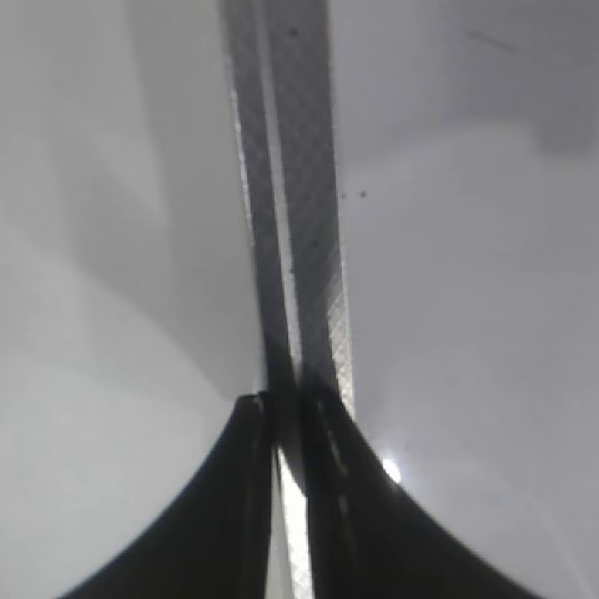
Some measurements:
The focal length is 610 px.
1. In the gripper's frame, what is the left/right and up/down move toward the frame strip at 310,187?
Approximately 0.003 m right and 0.053 m up.
